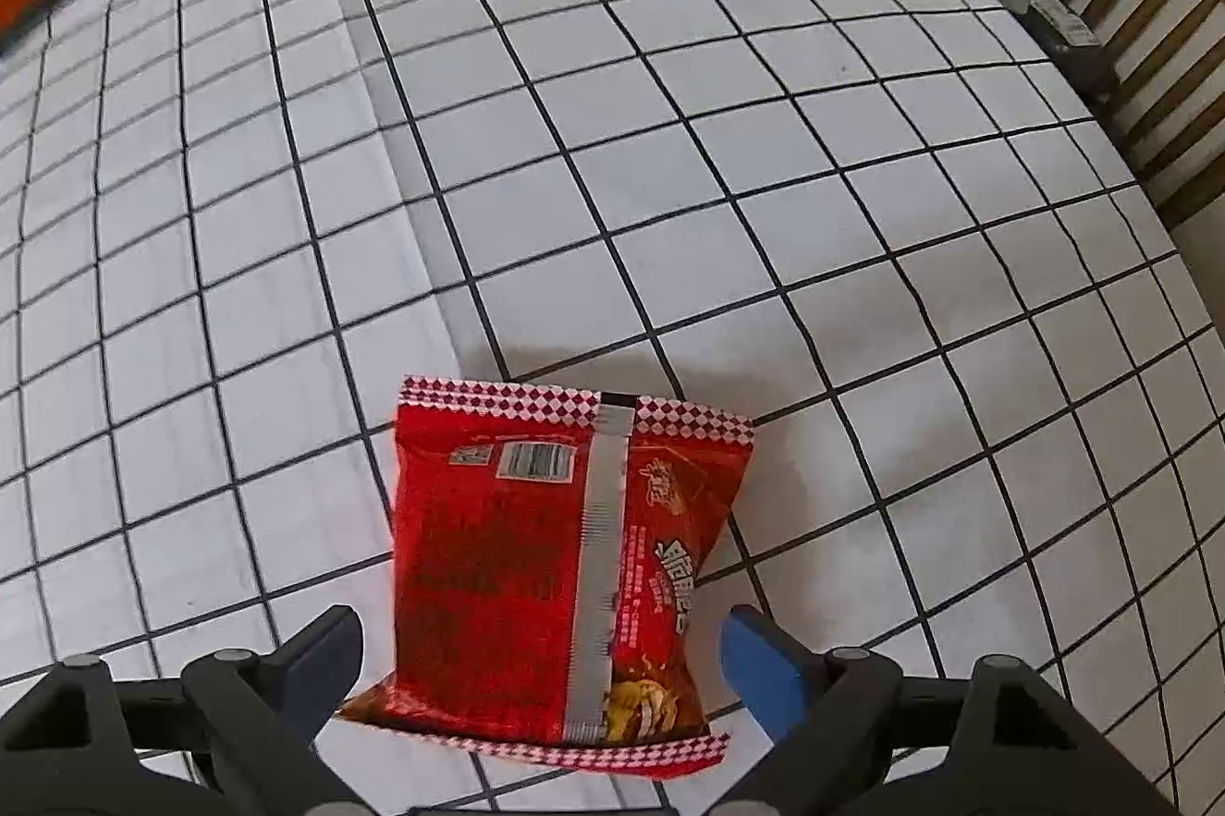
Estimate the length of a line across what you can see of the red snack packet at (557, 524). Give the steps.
Physical span ≈ 9.6 cm
Endpoints: (530, 761), (574, 389)
Apparent span = √((574 − 530)² + (761 − 389)²) = 375 px
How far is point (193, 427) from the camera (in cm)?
21.6
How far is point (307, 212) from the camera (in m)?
0.23
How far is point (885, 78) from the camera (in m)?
0.24
